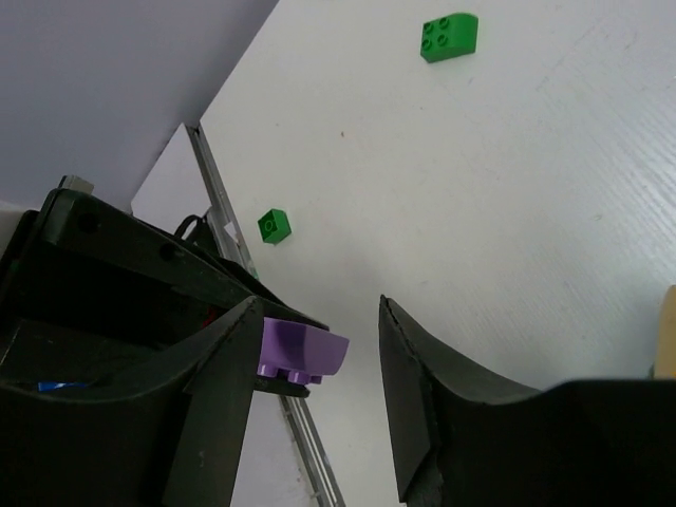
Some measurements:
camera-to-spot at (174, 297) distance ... 8.4 inches
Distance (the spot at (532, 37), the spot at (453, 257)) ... 7.7 inches
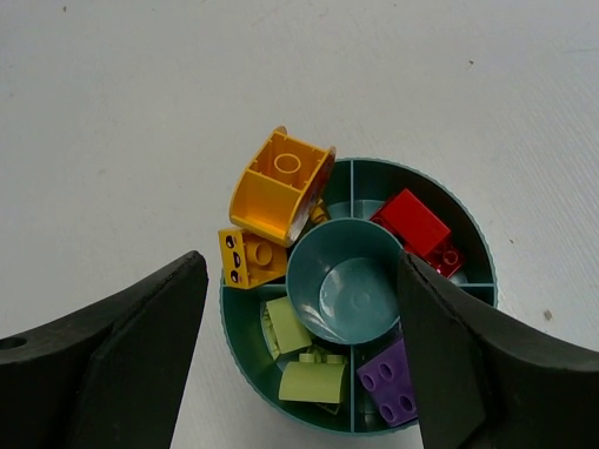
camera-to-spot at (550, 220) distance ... 12.8 inches
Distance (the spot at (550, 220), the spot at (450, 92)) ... 5.0 inches
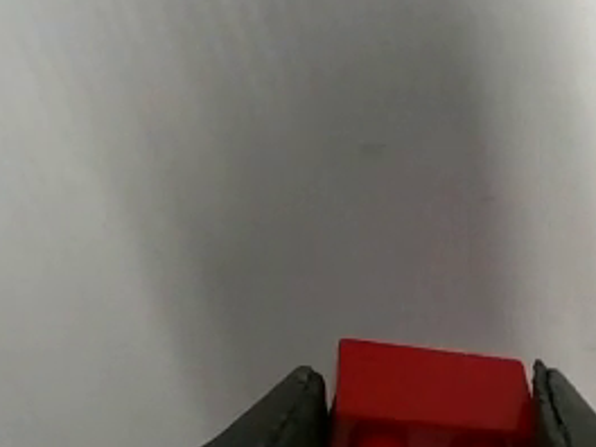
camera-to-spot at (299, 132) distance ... 8.1 inches
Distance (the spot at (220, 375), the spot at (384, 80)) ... 3.4 inches
